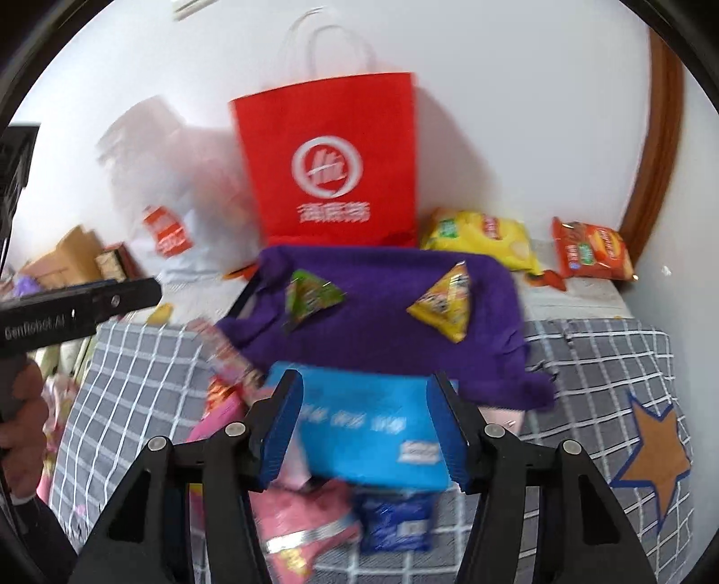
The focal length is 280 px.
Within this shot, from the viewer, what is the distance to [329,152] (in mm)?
296

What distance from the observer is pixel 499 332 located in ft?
0.901

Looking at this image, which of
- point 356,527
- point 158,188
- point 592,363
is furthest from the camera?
point 158,188

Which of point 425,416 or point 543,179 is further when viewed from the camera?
point 543,179

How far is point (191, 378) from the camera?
27.8 cm

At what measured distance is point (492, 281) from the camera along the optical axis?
33.3 cm

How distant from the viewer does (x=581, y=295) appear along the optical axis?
0.339 metres

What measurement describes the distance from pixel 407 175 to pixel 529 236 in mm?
298

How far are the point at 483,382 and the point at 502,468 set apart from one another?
0.589ft

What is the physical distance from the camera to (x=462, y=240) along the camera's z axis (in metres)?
0.375

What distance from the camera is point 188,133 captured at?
285mm

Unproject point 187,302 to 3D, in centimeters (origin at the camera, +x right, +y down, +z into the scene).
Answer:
(-28.8, -0.7, 38.5)

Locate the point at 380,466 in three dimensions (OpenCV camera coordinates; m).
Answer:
(0.010, 0.107, 0.163)

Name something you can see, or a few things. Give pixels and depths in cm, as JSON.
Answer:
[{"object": "purple cloth", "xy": [387, 333], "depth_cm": 31.3}, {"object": "yellow triangular snack", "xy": [445, 301], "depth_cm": 30.2}, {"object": "green triangular snack", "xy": [310, 300], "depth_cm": 30.7}, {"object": "yellow chip bag", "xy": [485, 238], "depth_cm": 37.7}, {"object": "grey checked cover", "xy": [598, 360], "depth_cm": 25.0}, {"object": "orange-red packet", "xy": [589, 254], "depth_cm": 35.1}]

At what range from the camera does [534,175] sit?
36.5cm

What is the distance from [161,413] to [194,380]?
0.062 metres

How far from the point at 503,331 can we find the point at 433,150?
28.8 cm

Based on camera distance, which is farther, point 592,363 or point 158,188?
point 158,188
